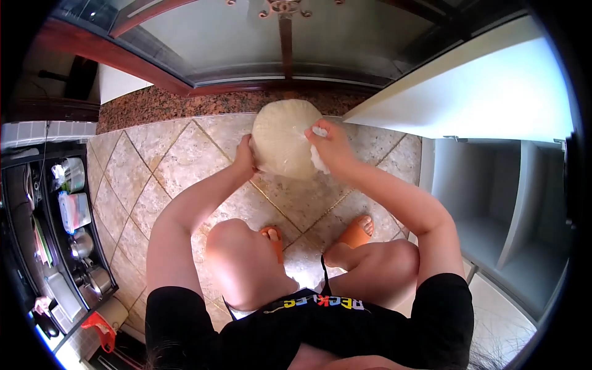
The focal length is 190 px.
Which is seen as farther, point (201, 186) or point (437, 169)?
point (437, 169)

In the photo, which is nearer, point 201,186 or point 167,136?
point 201,186

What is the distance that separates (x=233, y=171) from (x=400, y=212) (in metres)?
0.340

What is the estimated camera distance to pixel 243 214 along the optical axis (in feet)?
2.217

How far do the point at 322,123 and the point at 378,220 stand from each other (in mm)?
511

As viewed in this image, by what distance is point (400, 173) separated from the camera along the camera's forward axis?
2.149 ft

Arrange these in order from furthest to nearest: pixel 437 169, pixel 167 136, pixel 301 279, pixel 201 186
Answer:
pixel 301 279
pixel 167 136
pixel 437 169
pixel 201 186

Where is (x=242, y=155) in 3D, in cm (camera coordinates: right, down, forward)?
(-10.8, -5.8, 42.7)

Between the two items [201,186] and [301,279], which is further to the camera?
[301,279]

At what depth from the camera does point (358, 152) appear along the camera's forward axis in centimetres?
63.9

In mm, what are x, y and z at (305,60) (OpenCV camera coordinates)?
(51, -376, 507)

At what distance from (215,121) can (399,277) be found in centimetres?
69.5

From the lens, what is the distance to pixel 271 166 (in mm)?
424

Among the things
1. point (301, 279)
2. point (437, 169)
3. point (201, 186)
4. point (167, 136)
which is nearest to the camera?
point (201, 186)

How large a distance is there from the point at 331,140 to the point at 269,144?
0.140 metres

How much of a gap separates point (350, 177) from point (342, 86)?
42.6 cm

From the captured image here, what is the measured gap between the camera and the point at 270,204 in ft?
2.187

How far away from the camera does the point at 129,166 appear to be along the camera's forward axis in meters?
0.649

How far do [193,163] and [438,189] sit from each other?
0.906 m

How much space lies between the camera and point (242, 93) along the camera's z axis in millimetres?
599

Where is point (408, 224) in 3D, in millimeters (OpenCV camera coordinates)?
(212, 77, 284)

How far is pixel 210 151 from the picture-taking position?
64.3cm

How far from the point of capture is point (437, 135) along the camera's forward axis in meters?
0.414
